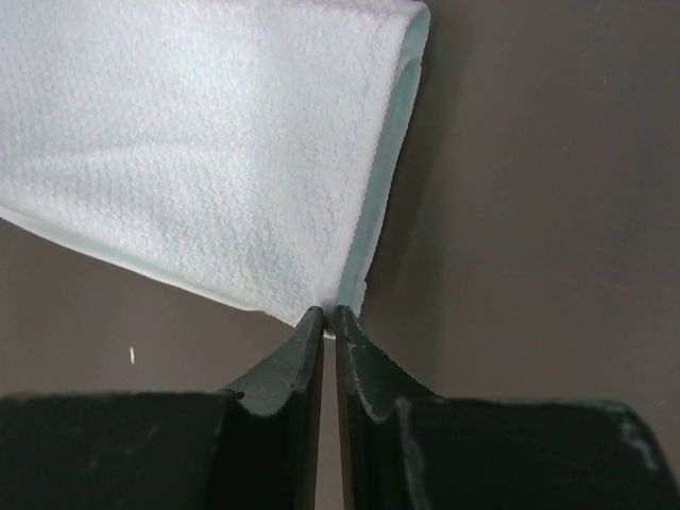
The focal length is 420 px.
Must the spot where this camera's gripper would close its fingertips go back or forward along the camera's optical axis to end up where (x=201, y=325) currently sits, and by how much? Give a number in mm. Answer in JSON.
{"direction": "forward", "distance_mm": 41}

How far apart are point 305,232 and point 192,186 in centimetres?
5.2

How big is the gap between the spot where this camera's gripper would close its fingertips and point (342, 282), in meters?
0.01

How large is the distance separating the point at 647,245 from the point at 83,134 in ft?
0.74

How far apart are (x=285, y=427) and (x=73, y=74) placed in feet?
0.67

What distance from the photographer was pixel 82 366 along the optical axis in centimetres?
21.2

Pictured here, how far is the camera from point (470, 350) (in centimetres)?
15.6

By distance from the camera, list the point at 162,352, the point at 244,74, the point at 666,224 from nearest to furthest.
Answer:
the point at 666,224 → the point at 244,74 → the point at 162,352

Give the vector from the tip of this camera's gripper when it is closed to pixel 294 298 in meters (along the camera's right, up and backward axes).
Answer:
(-0.013, 0.005, -0.009)

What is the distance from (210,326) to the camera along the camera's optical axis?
0.19 m

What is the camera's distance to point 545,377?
0.489 ft

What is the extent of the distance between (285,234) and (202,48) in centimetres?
8.4

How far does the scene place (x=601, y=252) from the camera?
141 mm

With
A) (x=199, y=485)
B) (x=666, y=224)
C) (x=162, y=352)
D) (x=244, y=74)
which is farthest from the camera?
(x=162, y=352)

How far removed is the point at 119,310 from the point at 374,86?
0.520ft

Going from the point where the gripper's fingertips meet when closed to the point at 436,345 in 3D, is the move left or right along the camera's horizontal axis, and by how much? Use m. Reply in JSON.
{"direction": "right", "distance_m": 0.041}

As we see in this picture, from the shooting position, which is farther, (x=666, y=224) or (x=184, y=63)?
(x=184, y=63)

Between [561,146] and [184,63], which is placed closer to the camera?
[561,146]

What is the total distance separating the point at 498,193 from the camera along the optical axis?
15.0cm

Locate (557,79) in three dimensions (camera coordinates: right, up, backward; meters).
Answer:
(0.075, 0.062, -0.142)

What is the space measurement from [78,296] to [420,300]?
0.17 metres

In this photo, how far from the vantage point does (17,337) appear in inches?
8.82

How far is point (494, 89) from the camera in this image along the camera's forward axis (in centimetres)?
14.8

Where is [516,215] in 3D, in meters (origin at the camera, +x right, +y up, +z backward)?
(0.063, 0.016, -0.149)

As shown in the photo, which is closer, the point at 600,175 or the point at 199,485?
the point at 199,485

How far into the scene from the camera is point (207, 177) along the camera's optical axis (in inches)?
6.61

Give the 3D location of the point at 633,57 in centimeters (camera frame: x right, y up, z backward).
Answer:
(9.7, 6.6, -13.5)
